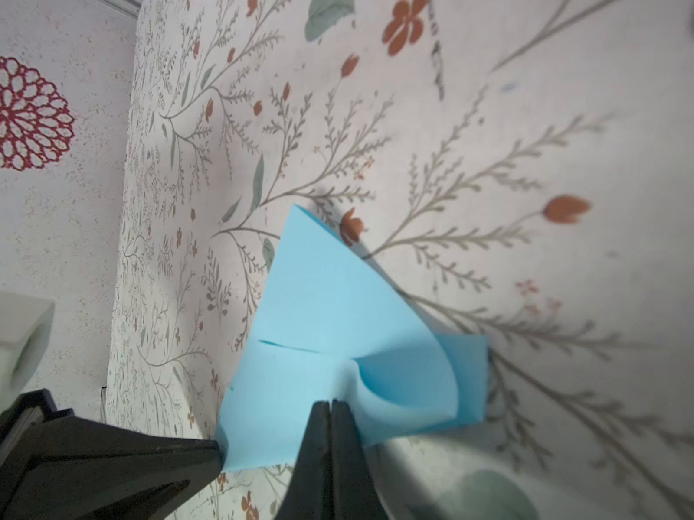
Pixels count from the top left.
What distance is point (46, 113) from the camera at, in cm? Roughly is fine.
It's 48 centimeters away.
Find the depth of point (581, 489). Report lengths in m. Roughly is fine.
I'd say 0.06 meters.
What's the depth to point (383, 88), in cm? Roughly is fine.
It's about 9 centimeters away.
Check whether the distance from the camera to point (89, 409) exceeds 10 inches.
Yes
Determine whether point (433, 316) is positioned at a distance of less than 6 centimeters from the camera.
No
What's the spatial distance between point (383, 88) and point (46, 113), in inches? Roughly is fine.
Somewhere around 27 inches.
